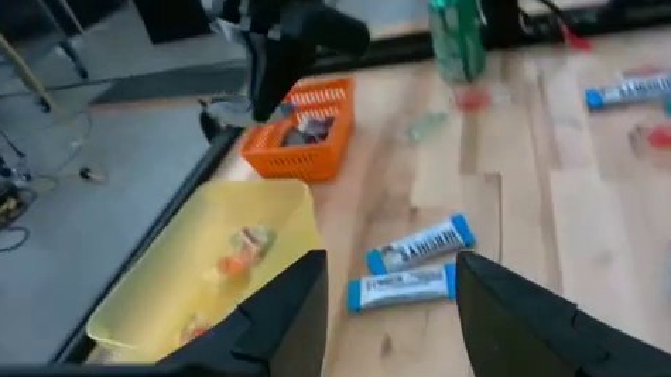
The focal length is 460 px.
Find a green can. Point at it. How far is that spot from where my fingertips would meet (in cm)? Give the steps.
Where the fingertips would meet: at (394, 270), depth ≈ 11.0 cm
Green can: at (455, 12), depth ≈ 55.0 cm
Forward = object depth − fingertip depth = 55.0 − 11.0 = 44.0 cm
Right of the fingertips ≈ 11.5 cm
Down from the fingertips ≈ -23.4 cm
Total distance = √(forward² + right² + down²) = √(44.0² + 11.5² + (-23.4)²) = 51.1 cm
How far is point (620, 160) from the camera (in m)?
0.425
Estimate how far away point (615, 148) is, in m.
0.439
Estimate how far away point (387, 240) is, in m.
0.427
